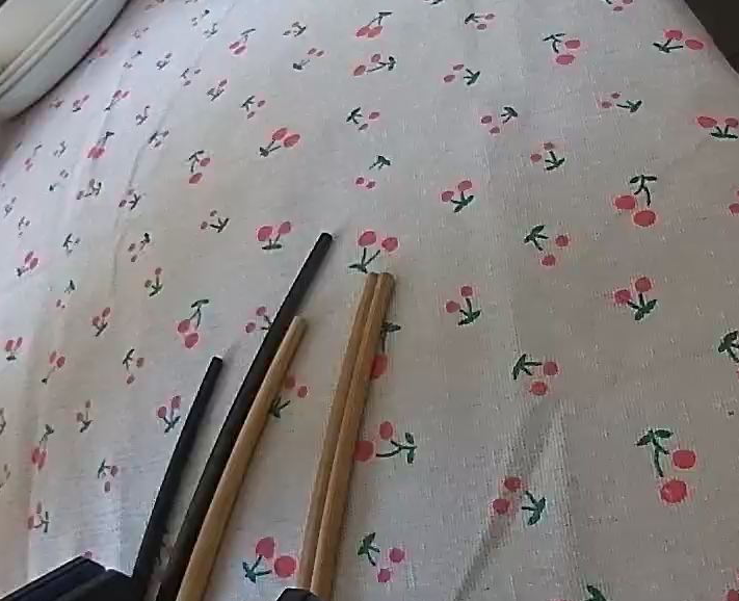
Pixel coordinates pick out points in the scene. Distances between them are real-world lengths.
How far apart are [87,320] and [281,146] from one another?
0.104m

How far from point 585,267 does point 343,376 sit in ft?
0.239

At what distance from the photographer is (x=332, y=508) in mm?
160

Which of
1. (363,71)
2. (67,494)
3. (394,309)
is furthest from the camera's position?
(363,71)

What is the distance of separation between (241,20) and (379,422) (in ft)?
0.774

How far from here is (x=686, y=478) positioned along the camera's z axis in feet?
0.420

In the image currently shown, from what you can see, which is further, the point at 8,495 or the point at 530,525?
the point at 8,495

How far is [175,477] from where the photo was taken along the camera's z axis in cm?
19.1

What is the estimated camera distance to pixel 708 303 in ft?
0.478

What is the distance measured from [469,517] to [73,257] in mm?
219

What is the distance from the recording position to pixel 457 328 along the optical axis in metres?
0.174

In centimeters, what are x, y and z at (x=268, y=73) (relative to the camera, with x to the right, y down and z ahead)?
(-4.9, -10.1, 27.2)

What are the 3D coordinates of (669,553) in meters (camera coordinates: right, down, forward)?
(0.065, 0.056, 0.122)

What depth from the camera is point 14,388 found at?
0.256m

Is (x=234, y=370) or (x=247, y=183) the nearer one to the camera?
(x=234, y=370)

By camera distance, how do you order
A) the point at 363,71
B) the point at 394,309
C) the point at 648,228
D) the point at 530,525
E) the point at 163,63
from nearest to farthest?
the point at 530,525
the point at 648,228
the point at 394,309
the point at 363,71
the point at 163,63

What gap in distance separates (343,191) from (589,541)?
0.138m

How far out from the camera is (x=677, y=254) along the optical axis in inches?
6.15

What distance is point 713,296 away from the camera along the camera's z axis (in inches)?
5.74

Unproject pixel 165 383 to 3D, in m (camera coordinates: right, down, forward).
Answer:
(-0.071, 0.025, 0.213)

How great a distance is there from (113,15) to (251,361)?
30.0cm

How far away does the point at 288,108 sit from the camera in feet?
0.829

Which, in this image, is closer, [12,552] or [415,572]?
[415,572]
